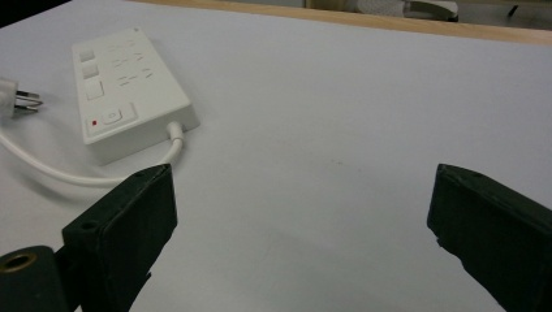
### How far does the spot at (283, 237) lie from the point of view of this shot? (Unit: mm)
It's about 168 mm away.

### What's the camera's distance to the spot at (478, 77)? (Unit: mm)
264 mm.

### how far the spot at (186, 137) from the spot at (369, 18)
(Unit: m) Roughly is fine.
I get 0.34 m.

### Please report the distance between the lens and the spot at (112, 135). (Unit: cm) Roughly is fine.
Estimated at 21 cm.

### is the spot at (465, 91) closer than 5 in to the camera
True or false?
False.

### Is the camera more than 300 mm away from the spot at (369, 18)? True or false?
True.

